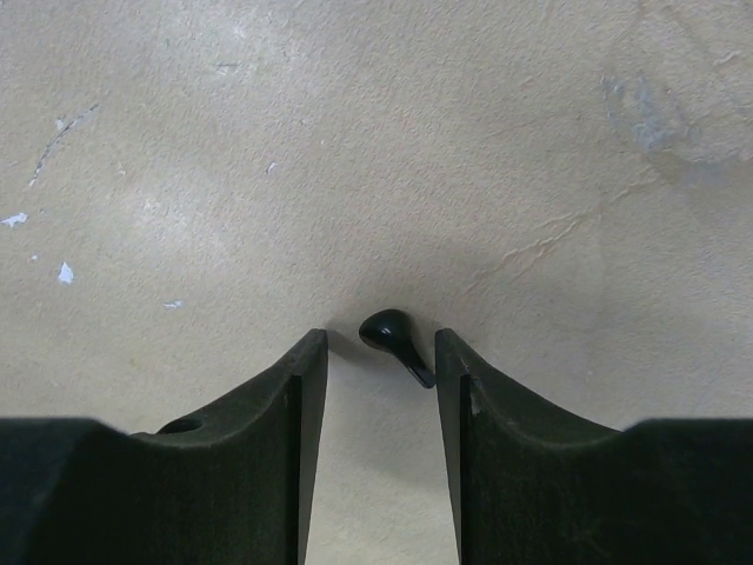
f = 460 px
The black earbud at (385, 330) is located 0.4 centimetres from the end effector's fingertips.
